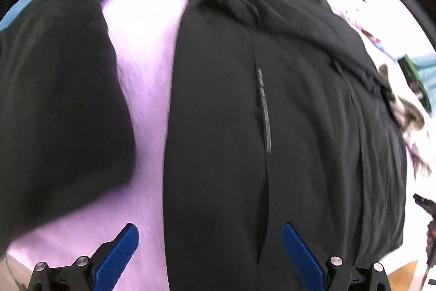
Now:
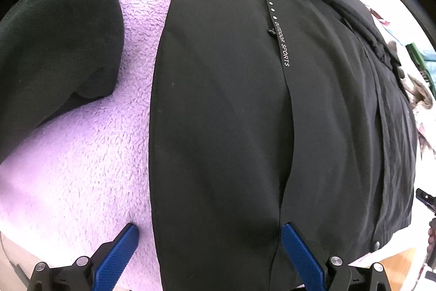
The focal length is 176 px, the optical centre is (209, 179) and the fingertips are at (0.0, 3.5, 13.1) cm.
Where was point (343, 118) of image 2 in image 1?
[319, 180]
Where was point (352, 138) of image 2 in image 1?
[327, 196]
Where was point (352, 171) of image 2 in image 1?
[326, 226]
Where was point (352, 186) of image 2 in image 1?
[327, 238]
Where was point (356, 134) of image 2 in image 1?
[332, 190]
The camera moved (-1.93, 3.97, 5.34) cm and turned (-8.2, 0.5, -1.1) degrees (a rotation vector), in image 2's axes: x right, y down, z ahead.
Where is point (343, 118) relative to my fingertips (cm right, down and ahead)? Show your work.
Same point in image 1: (319, 180)
Lens distortion: too large to triangulate
Depth by eye ≈ 13.6 cm
Right of the camera ≈ 14.1 cm
Down from the camera ≈ -6.4 cm
From the fingertips = (right, down, depth) - fingertips = (14.1, -6.4, 13.6) - (0.0, 3.5, 13.1) = (14.1, -9.9, 0.5) cm
Between the fingers? no
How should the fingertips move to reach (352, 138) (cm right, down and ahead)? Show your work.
Same point in image 1: (327, 196)
Lens distortion: too large to triangulate
Depth by eye ≈ 14.1 cm
Right of the camera ≈ 15.7 cm
Down from the camera ≈ -4.5 cm
From the fingertips = (right, down, depth) - fingertips = (15.7, -4.5, 14.1) - (0.0, 3.5, 13.1) = (15.7, -8.0, 1.0) cm
Between the fingers? no
